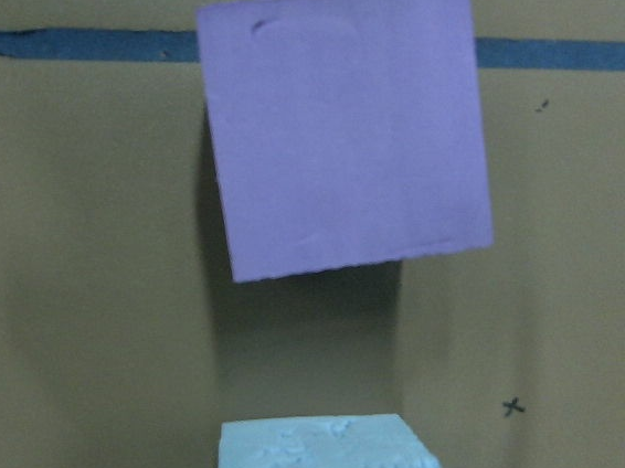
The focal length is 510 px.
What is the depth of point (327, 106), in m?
0.11
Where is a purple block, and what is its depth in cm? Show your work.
Location: (345, 133)
Edges: (212, 145), (480, 110)
Apparent size = sqrt((480 - 212)^2 + (145 - 110)^2) = 270 px
True size ≈ 6.0 cm
Depth = focal length * true size / apparent size = 510 * 6.0 / 270 = 11.3 cm
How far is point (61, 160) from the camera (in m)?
0.17
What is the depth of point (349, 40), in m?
0.11
